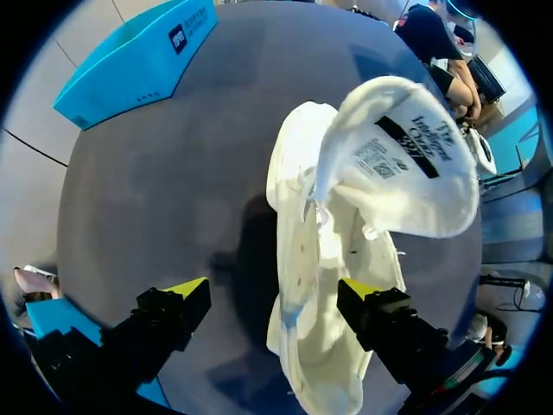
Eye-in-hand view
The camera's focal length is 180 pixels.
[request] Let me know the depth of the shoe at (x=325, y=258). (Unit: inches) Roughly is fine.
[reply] around 7 inches
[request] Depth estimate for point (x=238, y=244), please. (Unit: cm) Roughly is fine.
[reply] around 19 centimetres
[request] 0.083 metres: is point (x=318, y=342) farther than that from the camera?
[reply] yes
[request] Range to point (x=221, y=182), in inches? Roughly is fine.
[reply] around 8 inches
